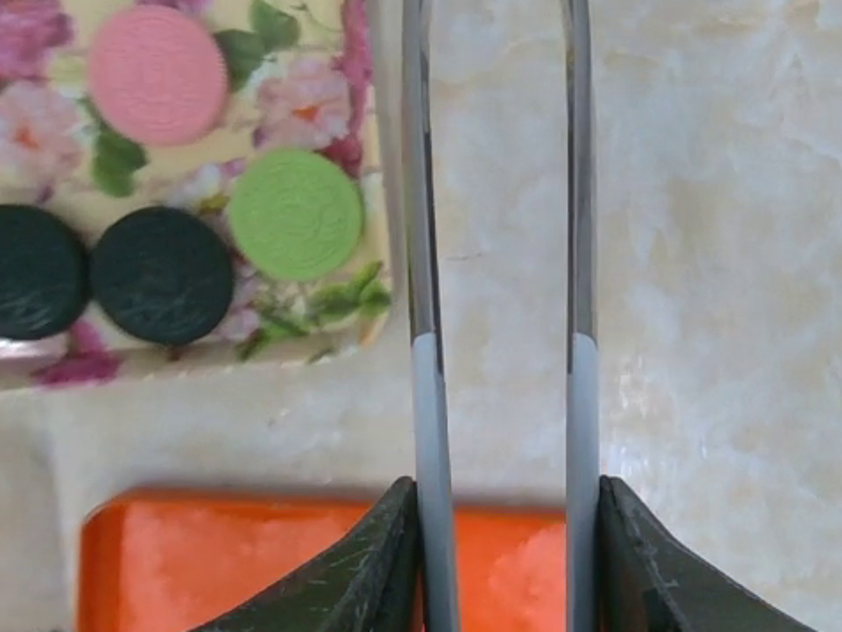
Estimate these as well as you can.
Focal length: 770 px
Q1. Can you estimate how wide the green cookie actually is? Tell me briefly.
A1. roughly 0.045m

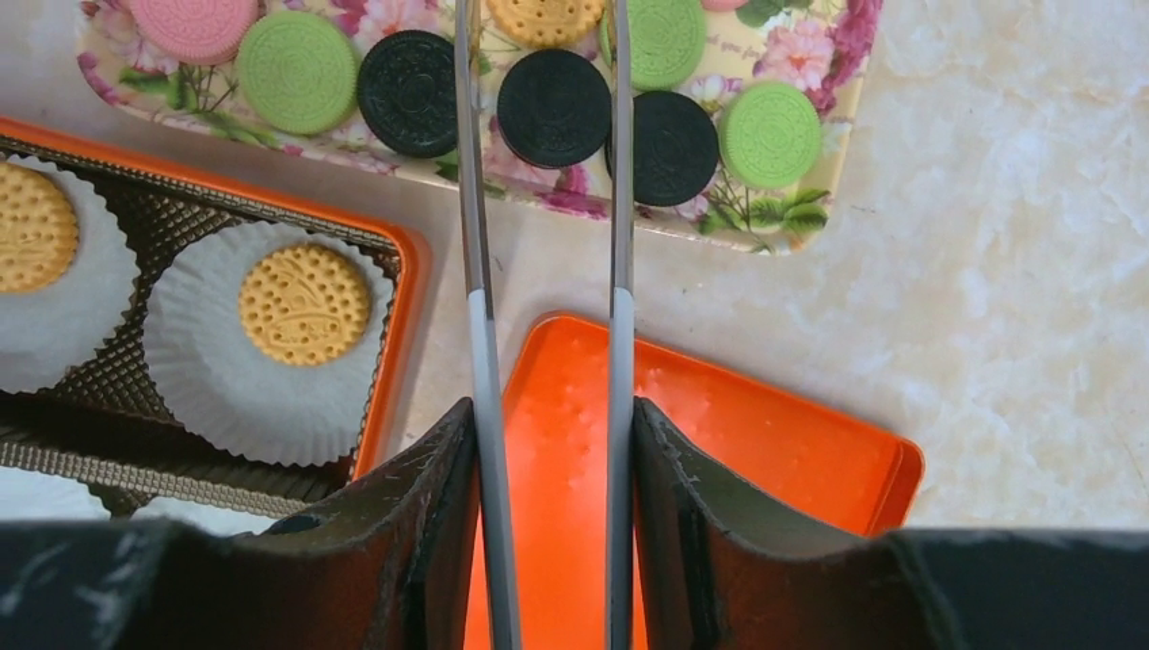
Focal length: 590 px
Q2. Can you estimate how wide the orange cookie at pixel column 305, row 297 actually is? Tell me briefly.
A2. roughly 0.049m

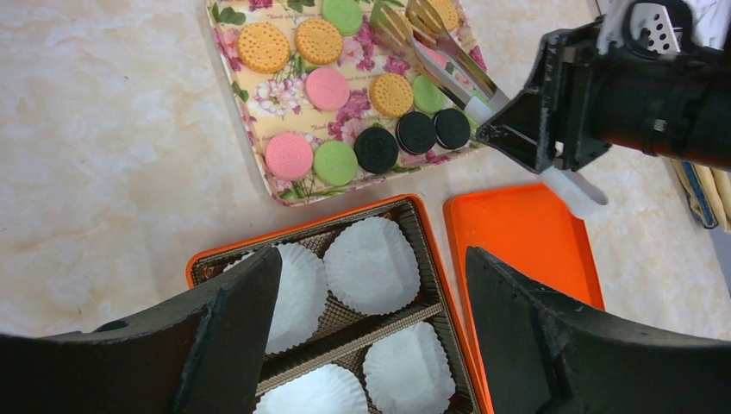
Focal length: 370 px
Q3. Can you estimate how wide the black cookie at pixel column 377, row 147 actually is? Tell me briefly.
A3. roughly 0.046m

